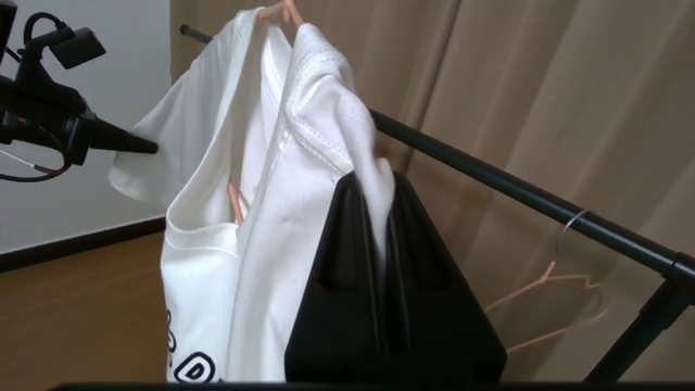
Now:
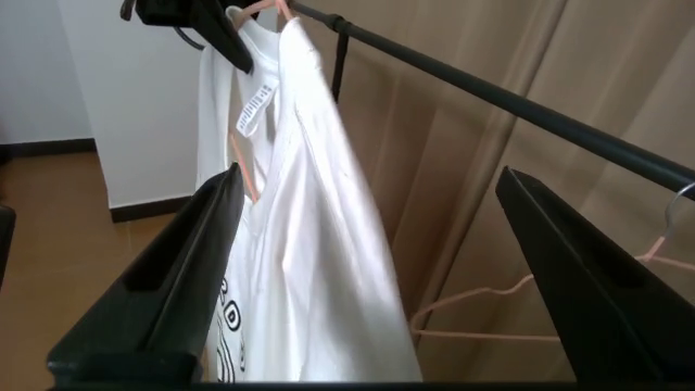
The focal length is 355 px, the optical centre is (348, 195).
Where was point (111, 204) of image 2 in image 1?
out of view
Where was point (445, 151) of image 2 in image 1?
hidden
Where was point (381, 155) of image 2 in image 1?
hidden
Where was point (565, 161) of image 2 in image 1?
[460, 186]
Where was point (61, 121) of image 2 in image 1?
out of view
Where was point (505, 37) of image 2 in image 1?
[402, 71]
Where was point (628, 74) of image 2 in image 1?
[505, 109]
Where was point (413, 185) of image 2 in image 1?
hidden
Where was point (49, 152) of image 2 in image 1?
out of view
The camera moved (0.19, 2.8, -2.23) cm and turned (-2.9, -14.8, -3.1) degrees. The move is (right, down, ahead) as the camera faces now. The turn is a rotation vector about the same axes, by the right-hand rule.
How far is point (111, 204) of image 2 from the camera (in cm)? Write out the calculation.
In image 1: out of view, so can't triangulate
Estimated depth ~ 169.1 cm
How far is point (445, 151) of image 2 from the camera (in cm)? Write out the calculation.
In image 1: hidden, so can't triangulate
Estimated depth ~ 88.6 cm
